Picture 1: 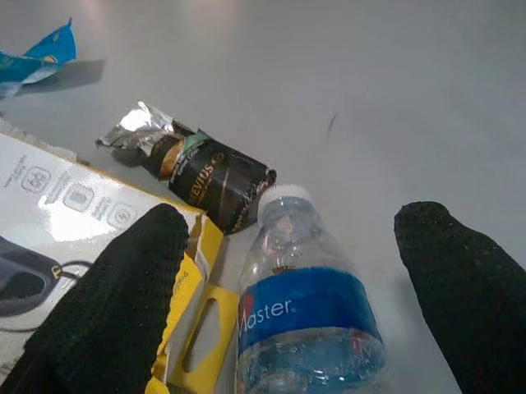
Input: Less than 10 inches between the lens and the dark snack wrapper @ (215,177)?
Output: yep
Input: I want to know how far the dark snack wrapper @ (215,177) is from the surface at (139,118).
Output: Somewhere around 3.2 inches.
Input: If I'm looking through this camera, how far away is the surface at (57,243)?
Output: I'd say 5.6 inches.
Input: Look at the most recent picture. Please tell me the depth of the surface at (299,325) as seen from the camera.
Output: Estimated at 4.3 inches.
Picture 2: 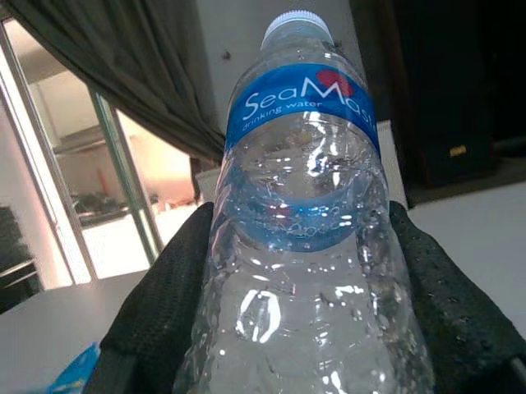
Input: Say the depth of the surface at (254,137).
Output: 3.6 inches from the camera.
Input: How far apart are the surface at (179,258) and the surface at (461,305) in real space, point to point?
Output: Roughly 2.2 inches in a straight line.
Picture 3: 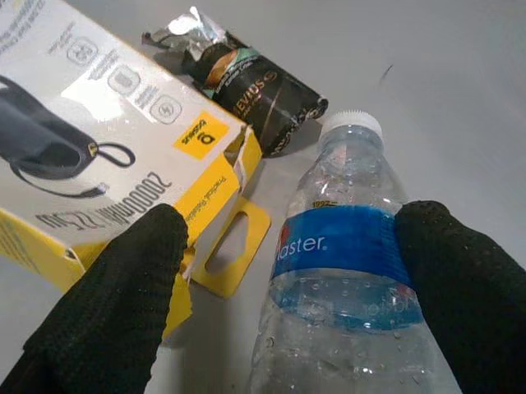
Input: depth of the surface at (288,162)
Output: 7.9 inches, roughly.
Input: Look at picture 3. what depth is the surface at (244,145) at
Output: Close to 6.1 inches.
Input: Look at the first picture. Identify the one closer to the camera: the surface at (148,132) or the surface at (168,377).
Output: That would be the surface at (168,377).
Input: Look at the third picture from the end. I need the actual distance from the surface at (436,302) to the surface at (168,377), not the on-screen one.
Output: approx 4.1 inches
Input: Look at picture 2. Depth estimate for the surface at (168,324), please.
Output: Around 2.4 inches.
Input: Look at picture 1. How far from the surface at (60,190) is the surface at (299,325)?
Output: Somewhere around 4.9 inches.
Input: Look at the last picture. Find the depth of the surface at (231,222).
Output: About 6.5 inches from the camera.
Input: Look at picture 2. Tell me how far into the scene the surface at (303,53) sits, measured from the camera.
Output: Its depth is about 4.1 inches.
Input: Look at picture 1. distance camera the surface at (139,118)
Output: I'd say 8.8 inches.
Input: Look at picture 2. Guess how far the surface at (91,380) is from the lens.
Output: Estimated at 2.4 inches.
